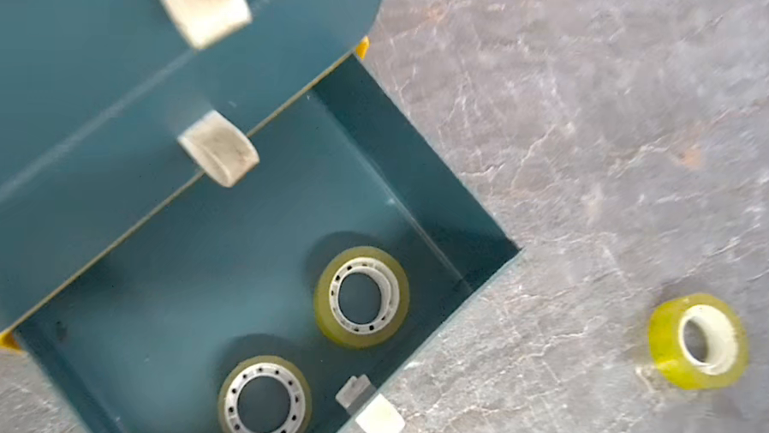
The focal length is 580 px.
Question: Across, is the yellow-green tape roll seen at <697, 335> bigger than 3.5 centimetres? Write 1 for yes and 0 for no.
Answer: 1

